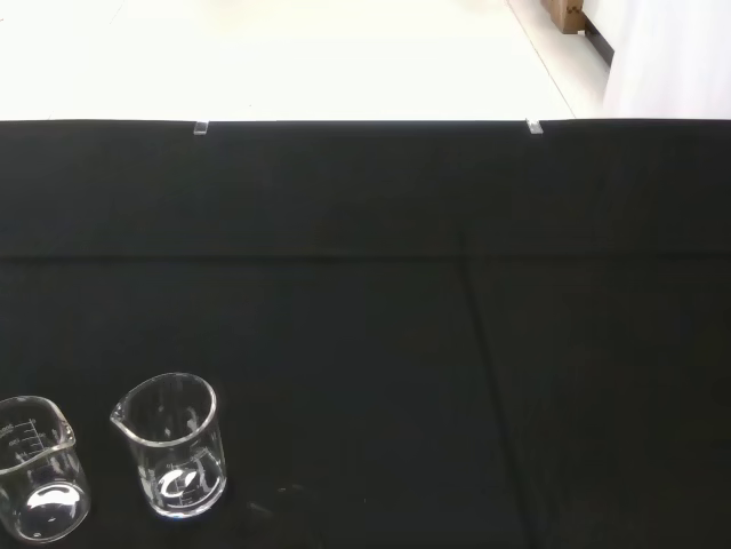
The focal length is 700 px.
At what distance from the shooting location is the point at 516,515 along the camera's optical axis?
0.552 meters

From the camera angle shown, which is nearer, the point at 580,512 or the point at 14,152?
the point at 580,512

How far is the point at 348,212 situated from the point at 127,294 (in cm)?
27.9

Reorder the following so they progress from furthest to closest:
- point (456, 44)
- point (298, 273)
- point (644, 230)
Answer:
point (456, 44)
point (644, 230)
point (298, 273)

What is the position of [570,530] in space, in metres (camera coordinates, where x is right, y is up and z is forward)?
(0.156, -0.196, 0.543)

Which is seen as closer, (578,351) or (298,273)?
(578,351)

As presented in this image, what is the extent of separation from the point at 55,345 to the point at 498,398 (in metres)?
0.426

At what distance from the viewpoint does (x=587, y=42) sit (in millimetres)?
2547

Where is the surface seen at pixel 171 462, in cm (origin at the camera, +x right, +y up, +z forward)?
(-14.0, -13.3, 50.0)

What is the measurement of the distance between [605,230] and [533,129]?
25.4 cm

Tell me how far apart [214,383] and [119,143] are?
0.482 meters

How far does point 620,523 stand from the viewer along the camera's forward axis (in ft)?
1.799

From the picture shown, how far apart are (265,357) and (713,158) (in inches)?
27.46

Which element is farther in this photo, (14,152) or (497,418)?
(14,152)

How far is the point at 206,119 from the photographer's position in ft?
3.407

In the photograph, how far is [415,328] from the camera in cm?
70.8

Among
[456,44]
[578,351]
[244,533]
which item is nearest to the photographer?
[244,533]

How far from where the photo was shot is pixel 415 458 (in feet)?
1.934

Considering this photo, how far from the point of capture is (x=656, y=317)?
0.729 m

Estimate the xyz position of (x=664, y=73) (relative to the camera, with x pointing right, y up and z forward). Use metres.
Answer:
(0.627, 0.430, 1.495)

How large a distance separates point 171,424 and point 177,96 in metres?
1.749

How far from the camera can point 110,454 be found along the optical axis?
586mm

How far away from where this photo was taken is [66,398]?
63.1 centimetres
